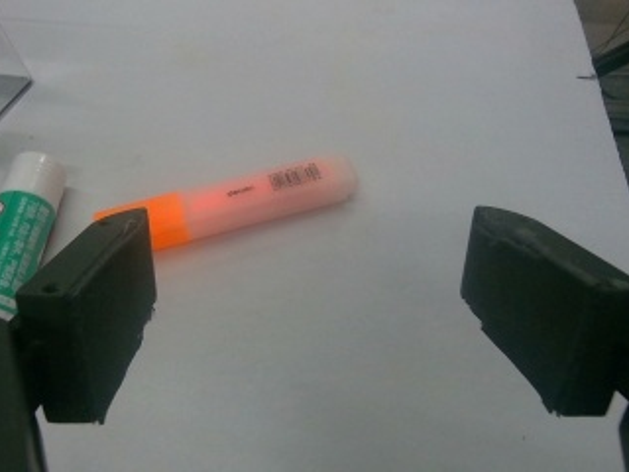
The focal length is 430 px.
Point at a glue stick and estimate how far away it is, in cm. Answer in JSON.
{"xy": [2, 264], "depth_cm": 17.1}
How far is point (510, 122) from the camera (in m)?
0.230
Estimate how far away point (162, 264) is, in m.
0.192
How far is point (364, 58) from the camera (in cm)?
27.5
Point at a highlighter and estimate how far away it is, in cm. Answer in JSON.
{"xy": [193, 213], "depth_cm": 18.8}
